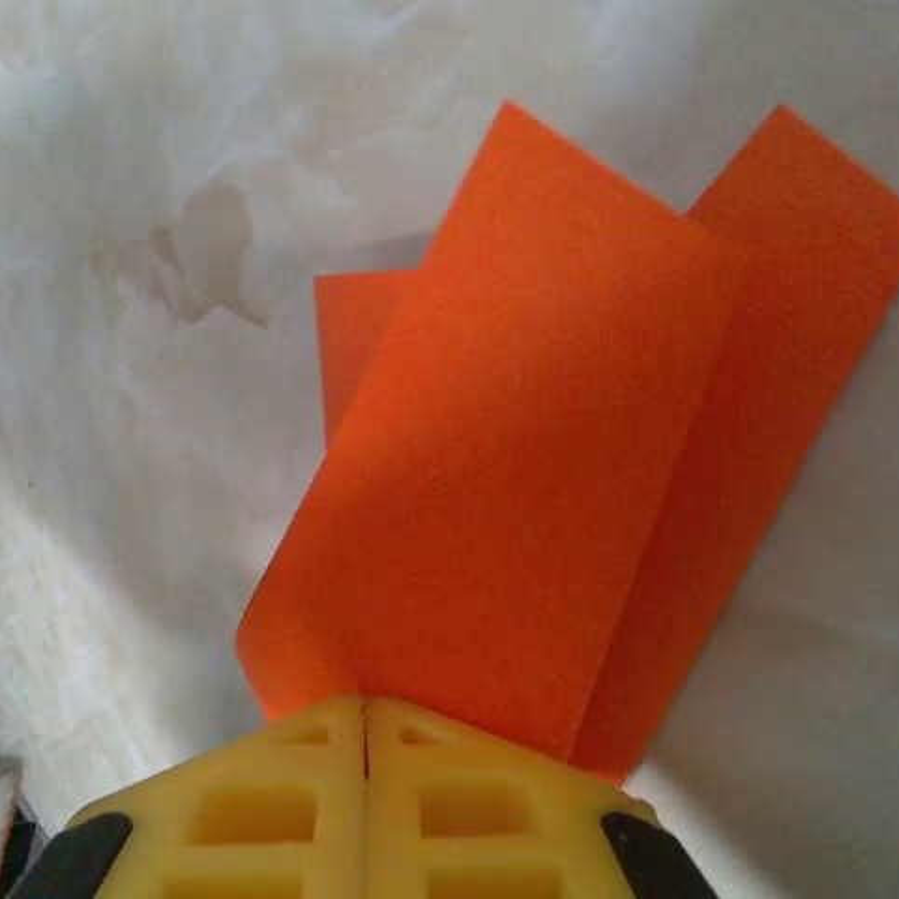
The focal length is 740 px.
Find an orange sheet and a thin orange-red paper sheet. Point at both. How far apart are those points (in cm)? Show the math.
Orange sheet: at (452, 570), depth ≈ 8.2 cm
Thin orange-red paper sheet: at (830, 233), depth ≈ 6.5 cm
Offset across the image ≈ 4.5 cm
Depth offset = 8.2 - 6.5 = 1.7 cm
Straight-line distance = √(offset across the image² + depth offset²) = √(4.5² + 1.7²) = 4.8 cm
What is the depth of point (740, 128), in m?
0.069
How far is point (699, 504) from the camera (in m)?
0.077
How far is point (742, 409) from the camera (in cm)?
7.2
